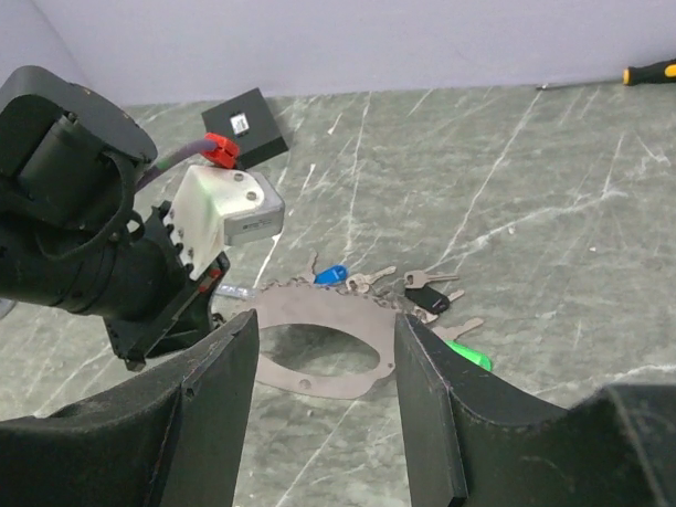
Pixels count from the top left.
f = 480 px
The blue-tagged key at (335, 273) lies ahead of the gripper tips, along the gripper axis, by 22.9 centimeters.
